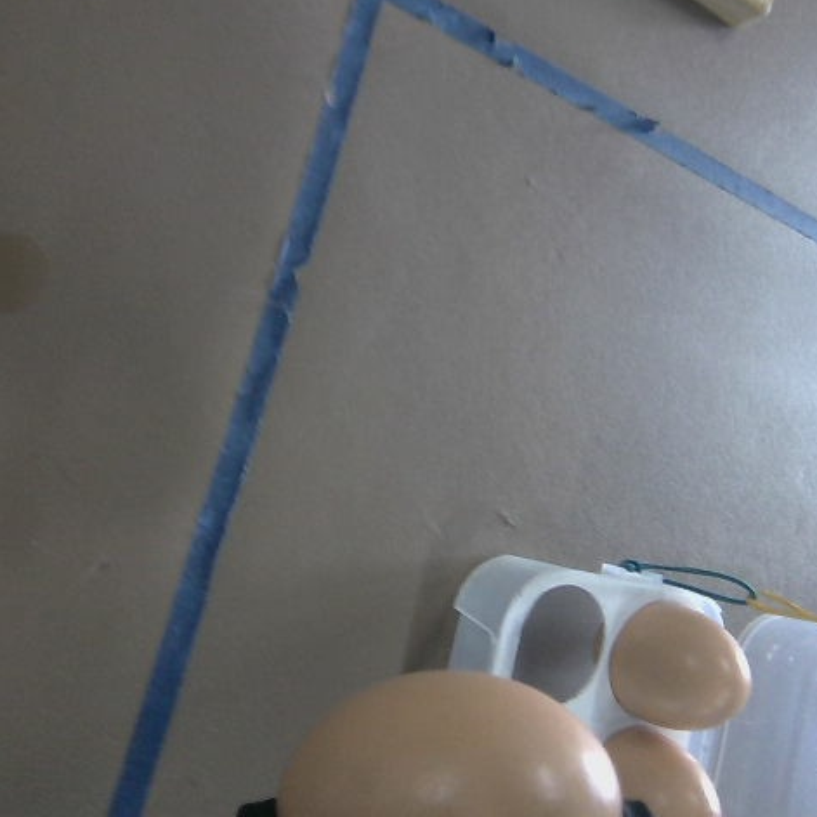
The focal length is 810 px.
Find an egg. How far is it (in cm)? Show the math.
Pixel: (441, 743)
Edge pixels: (302, 744), (601, 744)
Apparent size = 601 - 302 = 299 px
True size ~ 5.6 cm
Distance from the camera = focal length * true size / apparent size = 810 * 5.6 / 299 = 15.2 cm
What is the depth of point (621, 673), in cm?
28.5
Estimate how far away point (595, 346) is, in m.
0.32
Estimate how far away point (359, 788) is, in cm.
13.8
